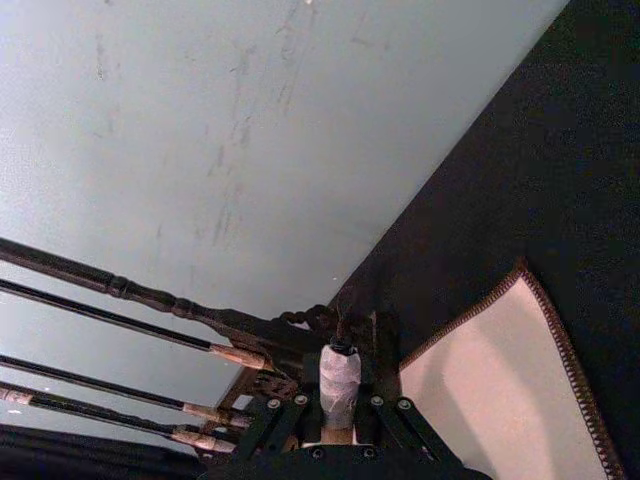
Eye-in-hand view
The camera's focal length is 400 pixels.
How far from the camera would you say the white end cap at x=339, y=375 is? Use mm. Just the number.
135
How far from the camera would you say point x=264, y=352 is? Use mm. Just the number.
261
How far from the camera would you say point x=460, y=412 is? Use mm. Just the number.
217
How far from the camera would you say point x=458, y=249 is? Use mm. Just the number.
276
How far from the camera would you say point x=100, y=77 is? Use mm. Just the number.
313
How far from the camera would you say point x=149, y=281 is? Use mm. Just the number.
503
